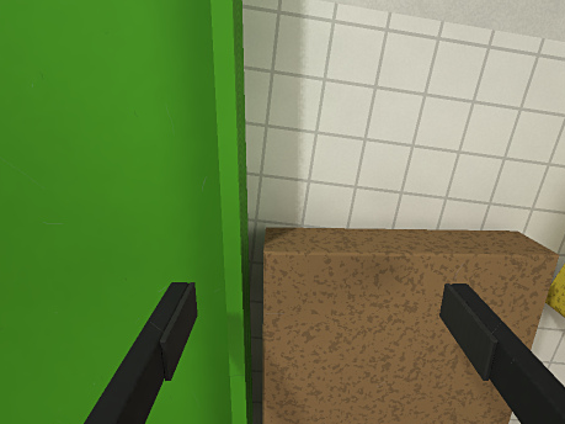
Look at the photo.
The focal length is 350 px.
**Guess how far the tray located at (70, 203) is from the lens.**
136 mm.

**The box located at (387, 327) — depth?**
130 mm.

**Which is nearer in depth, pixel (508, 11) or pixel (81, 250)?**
Pixel (508, 11).

